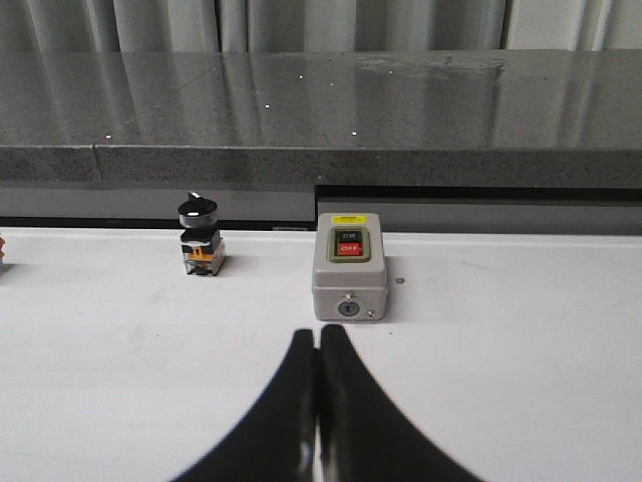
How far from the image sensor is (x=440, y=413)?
31.3 centimetres

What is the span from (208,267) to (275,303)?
0.253ft

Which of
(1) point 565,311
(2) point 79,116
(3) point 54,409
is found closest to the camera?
(3) point 54,409

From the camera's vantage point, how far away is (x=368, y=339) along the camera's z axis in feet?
1.229

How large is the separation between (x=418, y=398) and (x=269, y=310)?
0.143 m

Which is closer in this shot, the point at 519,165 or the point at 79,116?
the point at 519,165

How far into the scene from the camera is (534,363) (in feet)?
1.145

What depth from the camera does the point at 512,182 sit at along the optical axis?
47.6 centimetres

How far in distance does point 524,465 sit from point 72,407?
28.0 cm

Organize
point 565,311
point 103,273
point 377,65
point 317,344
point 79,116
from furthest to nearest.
1. point 377,65
2. point 79,116
3. point 103,273
4. point 565,311
5. point 317,344

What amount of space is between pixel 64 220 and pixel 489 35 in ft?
2.831

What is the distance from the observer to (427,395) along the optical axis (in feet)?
1.072

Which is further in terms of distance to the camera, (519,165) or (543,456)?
(519,165)

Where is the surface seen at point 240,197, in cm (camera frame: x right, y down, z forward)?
(-8.3, -3.4, 52.6)

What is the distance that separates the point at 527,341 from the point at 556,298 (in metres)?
0.068

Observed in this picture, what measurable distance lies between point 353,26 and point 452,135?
606mm

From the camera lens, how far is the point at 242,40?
3.366ft

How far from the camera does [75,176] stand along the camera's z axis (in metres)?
0.509

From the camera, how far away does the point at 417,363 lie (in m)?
0.352

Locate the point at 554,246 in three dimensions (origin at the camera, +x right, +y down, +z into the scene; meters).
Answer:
(0.232, 0.017, 0.489)

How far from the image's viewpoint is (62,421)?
0.315 metres

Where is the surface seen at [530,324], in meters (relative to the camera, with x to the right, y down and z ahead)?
(0.165, 0.074, 0.385)

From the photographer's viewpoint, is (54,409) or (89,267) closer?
(54,409)
